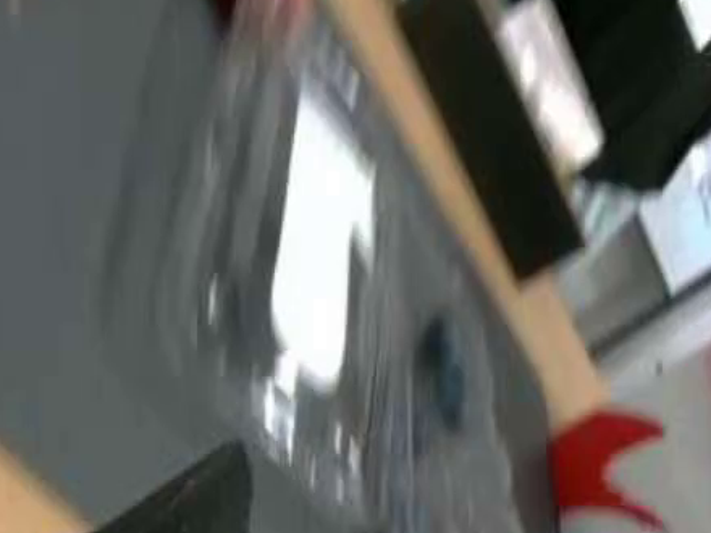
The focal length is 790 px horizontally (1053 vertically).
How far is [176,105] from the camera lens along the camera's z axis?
32.7 cm

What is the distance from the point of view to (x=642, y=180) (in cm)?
121.3

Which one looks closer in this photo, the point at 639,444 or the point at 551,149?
the point at 639,444

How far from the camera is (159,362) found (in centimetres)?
25.5

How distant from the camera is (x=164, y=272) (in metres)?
0.275

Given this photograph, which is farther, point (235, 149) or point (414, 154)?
point (414, 154)

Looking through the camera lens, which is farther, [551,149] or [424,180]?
[551,149]

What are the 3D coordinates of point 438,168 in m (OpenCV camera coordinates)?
(0.070, -0.060, 0.658)

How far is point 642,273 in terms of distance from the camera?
3456 mm

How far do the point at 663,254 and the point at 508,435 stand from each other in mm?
2977

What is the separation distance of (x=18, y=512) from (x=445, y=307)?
341 mm

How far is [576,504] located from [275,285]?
0.359 meters

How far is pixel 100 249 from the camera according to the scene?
25.3 cm

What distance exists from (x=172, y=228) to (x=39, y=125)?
0.050 m

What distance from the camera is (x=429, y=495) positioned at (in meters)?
0.375

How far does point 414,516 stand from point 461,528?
0.046 m

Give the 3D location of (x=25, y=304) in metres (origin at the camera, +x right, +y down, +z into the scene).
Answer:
(-0.083, 0.008, 0.221)

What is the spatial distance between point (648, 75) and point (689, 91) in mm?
71

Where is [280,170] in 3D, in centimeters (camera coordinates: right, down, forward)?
(-2.7, -2.7, 32.0)

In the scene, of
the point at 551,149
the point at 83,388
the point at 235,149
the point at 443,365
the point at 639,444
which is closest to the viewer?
the point at 83,388

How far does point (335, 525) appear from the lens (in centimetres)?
29.8

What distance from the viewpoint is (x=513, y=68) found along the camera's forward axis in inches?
27.30

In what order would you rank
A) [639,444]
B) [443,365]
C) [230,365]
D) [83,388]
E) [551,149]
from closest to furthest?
[83,388] < [230,365] < [443,365] < [639,444] < [551,149]
